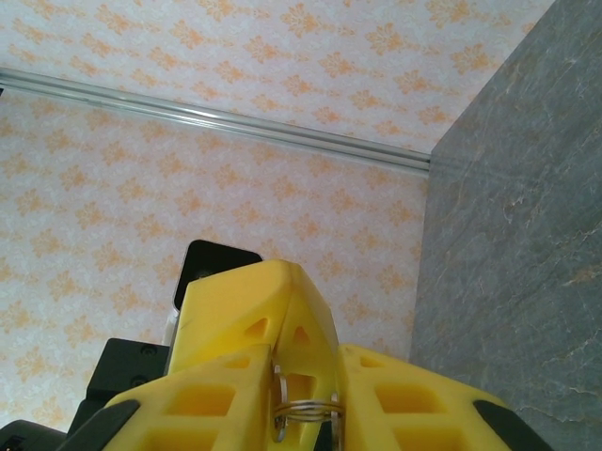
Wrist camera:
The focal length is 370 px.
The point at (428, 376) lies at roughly 72 mm from the camera.
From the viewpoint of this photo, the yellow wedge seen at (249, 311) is 91 mm away.
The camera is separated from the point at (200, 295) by 106 mm.
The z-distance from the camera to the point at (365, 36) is 522 mm.
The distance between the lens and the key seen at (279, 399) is 90 mm.
